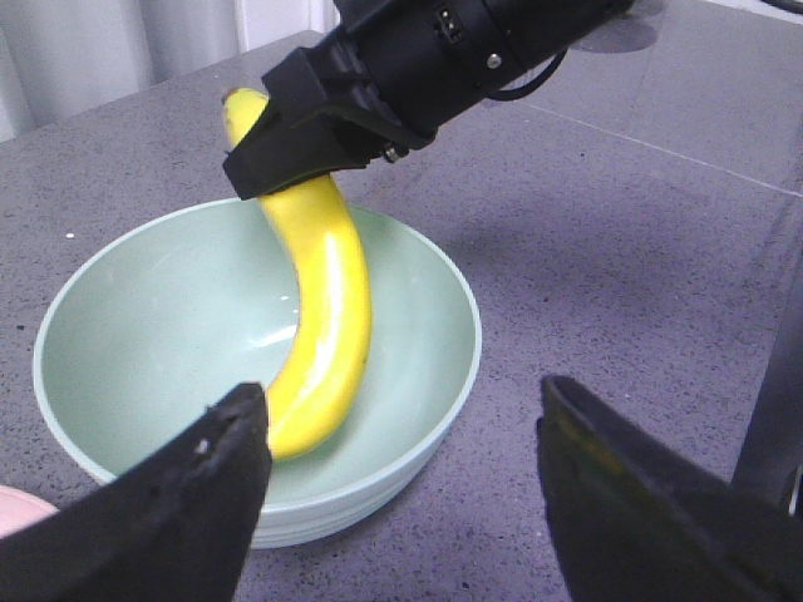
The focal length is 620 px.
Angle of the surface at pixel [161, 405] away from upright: 48°
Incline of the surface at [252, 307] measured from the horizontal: 57°
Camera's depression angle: 43°
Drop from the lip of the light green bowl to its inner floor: 0.09 m
